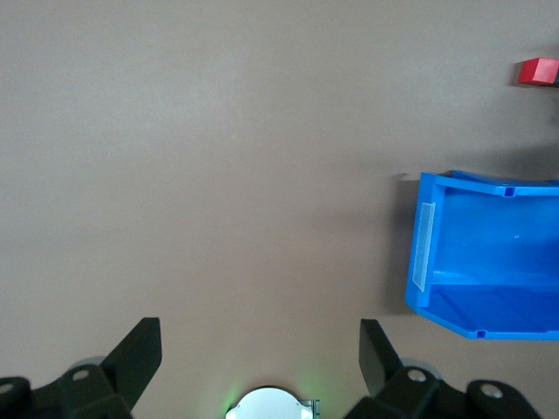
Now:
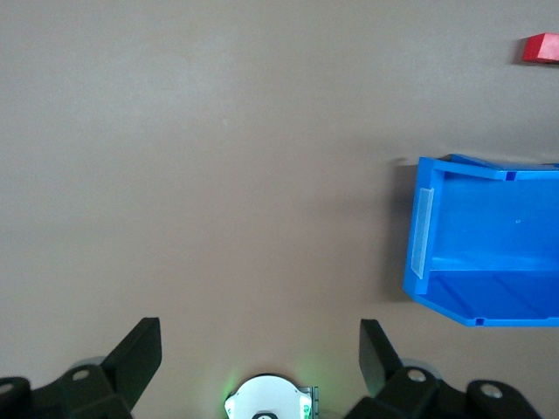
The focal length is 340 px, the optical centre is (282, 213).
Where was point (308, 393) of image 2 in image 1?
[309, 406]
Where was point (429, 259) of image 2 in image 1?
[430, 272]
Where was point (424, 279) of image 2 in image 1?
[425, 292]
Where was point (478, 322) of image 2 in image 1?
[479, 335]
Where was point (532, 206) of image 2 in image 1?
[530, 222]
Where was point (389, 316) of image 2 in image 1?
[390, 329]
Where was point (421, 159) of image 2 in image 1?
[423, 174]
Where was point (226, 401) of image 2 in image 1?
[227, 414]
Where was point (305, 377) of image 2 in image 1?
[306, 390]
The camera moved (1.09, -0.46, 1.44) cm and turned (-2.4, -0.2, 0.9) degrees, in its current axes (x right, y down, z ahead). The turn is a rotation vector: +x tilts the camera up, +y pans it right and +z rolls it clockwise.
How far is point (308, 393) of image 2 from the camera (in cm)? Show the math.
In image 1: (309, 406)
Lens distortion: small
With the camera's turn undone = (309, 406) rotated by (2.4, 0.2, -0.9) degrees = (312, 387)
Parallax in y = 387 − 393 = -6 px, too small to triangulate
Estimated depth ≈ 72.3 cm
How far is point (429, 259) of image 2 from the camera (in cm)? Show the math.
In image 1: (430, 272)
Lens distortion: small
With the camera's turn undone = (430, 272) rotated by (2.4, 0.2, -0.9) degrees = (431, 255)
Parallax in y = 255 − 259 = -4 px, too small to triangulate
Estimated depth ≈ 54.9 cm
